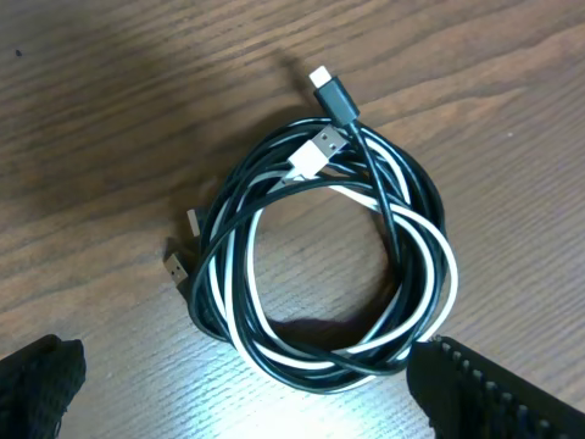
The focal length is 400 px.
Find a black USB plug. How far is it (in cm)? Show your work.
Location: (336, 103)
Endpoints: (316, 71), (350, 122)
Size in pixels = √((350 - 316)² + (122 - 71)²) = 61 px
Real size ≈ 2.7 cm
Depth = focal length · real size / size in pixels = 400 · 2.7 / 61 = 17.7 cm
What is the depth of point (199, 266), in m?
0.168
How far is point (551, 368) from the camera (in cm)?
22.1
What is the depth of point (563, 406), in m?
0.066
